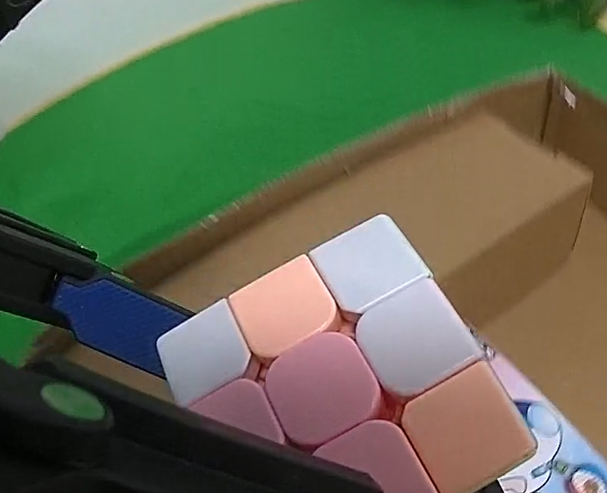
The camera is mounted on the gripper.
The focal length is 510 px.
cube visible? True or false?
True.

